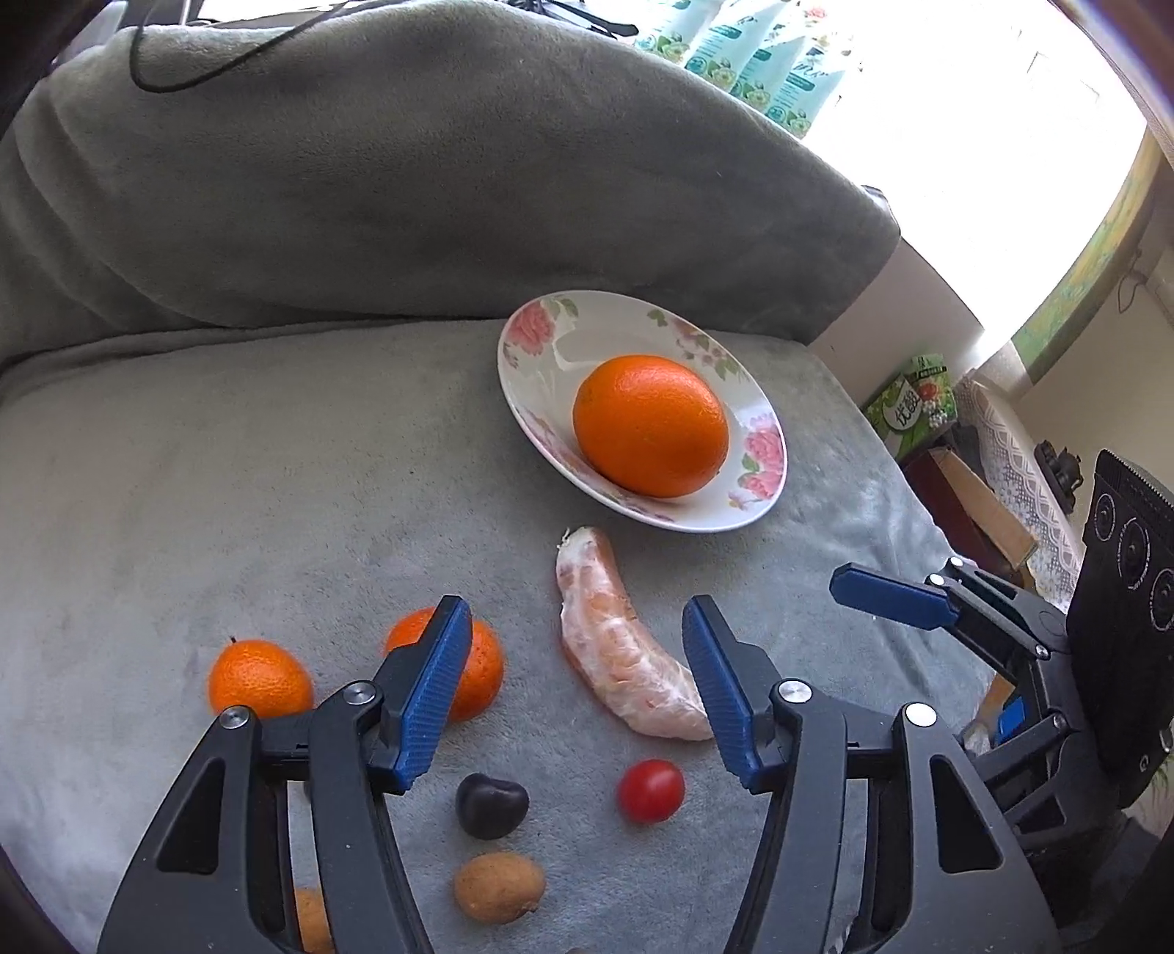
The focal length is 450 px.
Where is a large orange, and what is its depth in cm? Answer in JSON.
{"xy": [650, 424], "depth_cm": 18.7}
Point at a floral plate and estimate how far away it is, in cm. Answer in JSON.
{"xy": [763, 439], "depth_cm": 26.1}
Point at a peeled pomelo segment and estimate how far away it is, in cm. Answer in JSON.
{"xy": [624, 646], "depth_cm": 15.8}
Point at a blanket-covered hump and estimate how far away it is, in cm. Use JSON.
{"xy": [412, 191], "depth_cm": 17.2}
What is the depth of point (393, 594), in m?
0.161
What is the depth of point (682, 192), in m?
0.240
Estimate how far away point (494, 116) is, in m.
0.152
